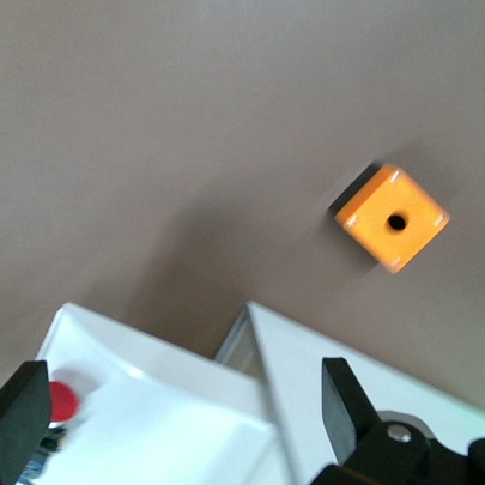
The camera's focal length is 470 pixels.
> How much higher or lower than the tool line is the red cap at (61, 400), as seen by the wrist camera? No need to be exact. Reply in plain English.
A correction of 119 millimetres down.
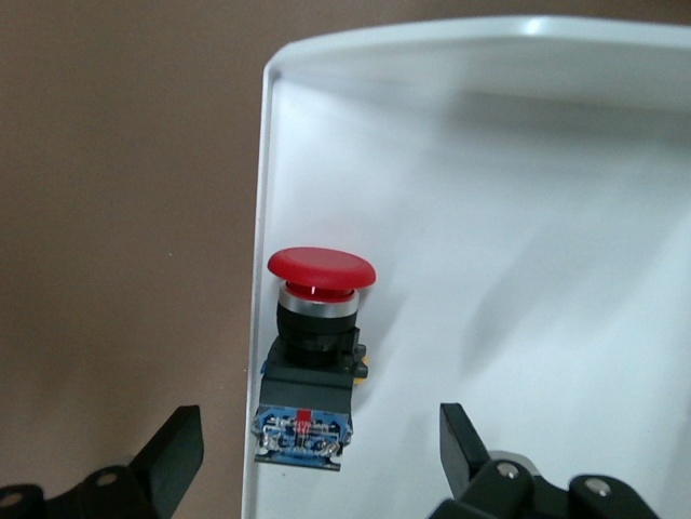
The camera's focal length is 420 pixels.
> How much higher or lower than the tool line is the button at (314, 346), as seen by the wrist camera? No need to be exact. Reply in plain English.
A correction of 2 millimetres up.
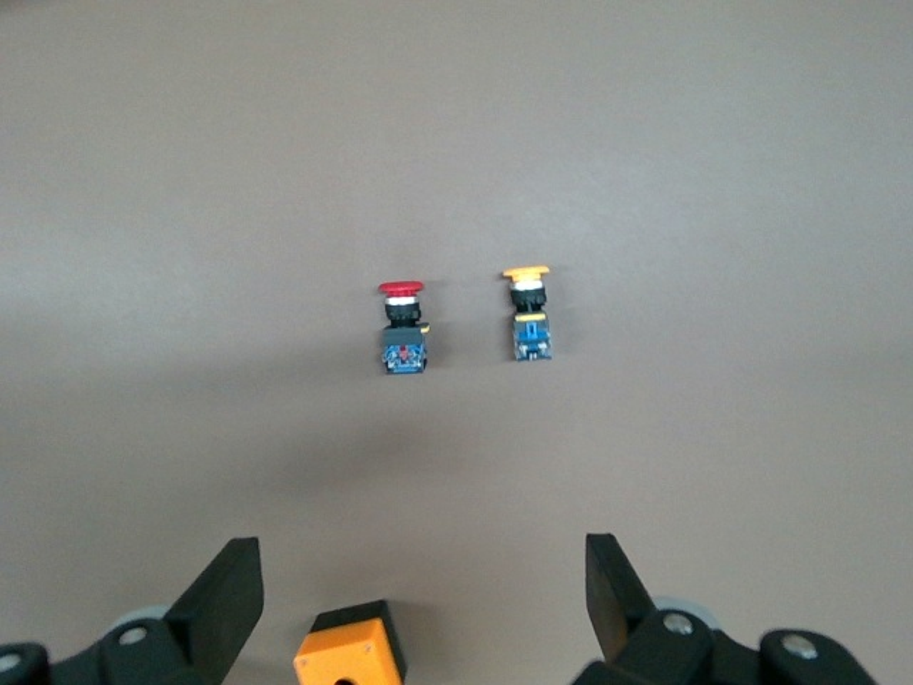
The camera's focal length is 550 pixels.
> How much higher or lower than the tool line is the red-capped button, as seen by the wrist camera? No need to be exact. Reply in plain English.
A correction of 41 millimetres up.
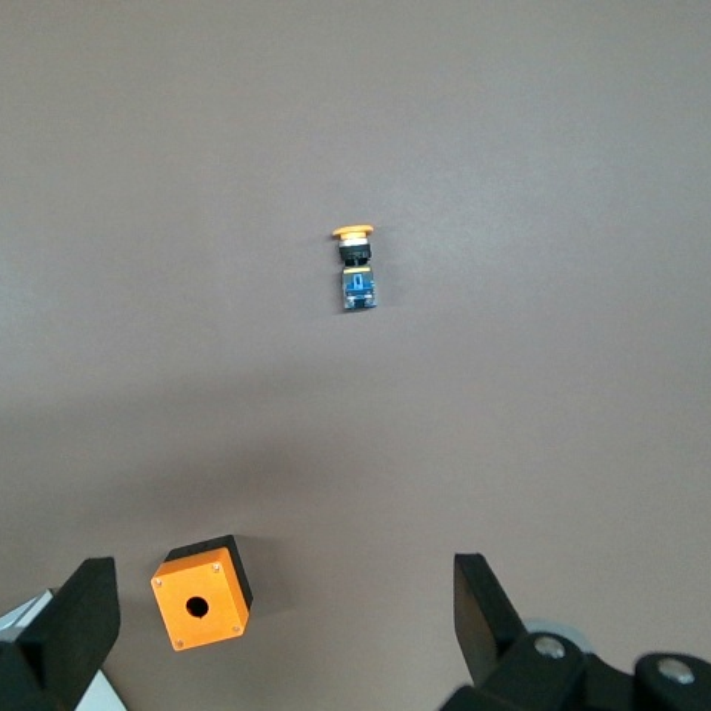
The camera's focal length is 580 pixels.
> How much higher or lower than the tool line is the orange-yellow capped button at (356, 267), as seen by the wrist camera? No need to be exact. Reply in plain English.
A correction of 100 millimetres up.
